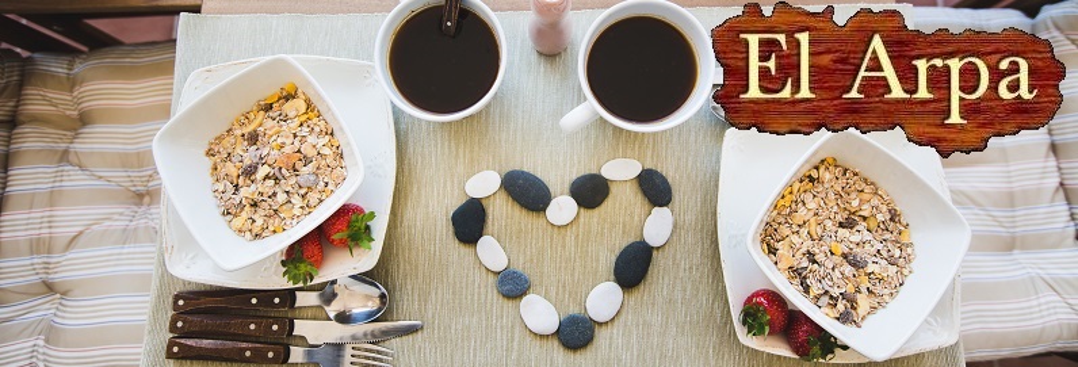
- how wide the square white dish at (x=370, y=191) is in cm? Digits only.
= 21.5
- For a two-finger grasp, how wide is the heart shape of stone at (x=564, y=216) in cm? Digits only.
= 17.8
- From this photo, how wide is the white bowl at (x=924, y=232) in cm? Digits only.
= 16.8
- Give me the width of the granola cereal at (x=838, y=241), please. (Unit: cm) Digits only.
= 10.3
